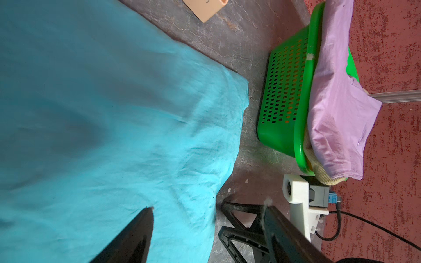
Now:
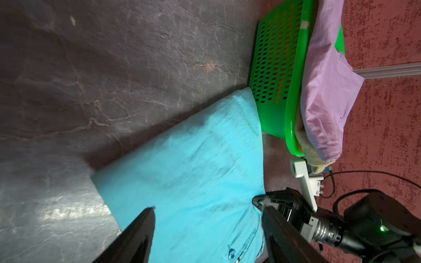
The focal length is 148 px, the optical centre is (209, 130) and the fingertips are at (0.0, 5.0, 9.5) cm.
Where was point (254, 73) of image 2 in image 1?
[265, 96]
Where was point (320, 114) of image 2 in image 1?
[329, 135]
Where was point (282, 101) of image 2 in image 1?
[291, 122]
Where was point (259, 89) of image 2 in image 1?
[271, 111]
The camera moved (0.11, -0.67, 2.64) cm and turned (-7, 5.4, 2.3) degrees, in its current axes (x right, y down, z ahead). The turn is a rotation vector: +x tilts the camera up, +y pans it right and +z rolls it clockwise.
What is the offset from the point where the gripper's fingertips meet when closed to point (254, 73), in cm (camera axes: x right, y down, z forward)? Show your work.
In image 1: (265, 96)
Lens distortion: small
Corrected for the turn = (265, 96) rotated by (7, -5.4, -2.3) degrees = (250, 76)
Disparity in x = 250 - 254 = -4 px, too small to triangulate
Estimated depth ≈ 25.8 cm
Right of the camera ≈ 7.8 cm
Down from the camera ≈ -9.3 cm
Offset = (right, down, depth) - fingertips = (7.8, -9.3, 25.8) - (0.0, 5.0, 9.5) = (7.8, -14.3, 16.3) cm
Between the fingers? no
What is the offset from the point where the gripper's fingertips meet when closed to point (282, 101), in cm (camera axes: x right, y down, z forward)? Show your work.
In image 1: (291, 122)
Lens distortion: small
Corrected for the turn = (291, 122) rotated by (7, -5.4, -2.3) degrees = (274, 102)
Disparity in x = 274 - 282 = -8 px, too small to triangulate
Estimated depth ≈ 20.0 cm
Right of the camera ≈ 9.9 cm
Down from the camera ≈ -3.6 cm
Offset = (right, down, depth) - fingertips = (9.9, -3.6, 20.0) - (0.0, 5.0, 9.5) = (9.9, -8.6, 10.5) cm
Between the fingers? no
